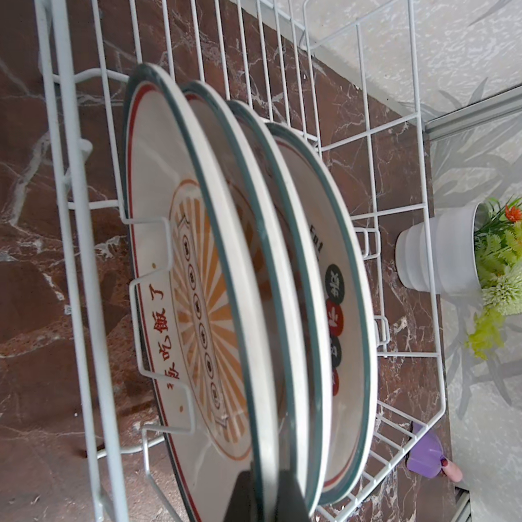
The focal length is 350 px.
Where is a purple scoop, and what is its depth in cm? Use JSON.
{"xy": [425, 458], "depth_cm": 55.7}
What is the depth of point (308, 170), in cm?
12.6
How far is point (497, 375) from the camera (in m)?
0.698
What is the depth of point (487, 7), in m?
0.440
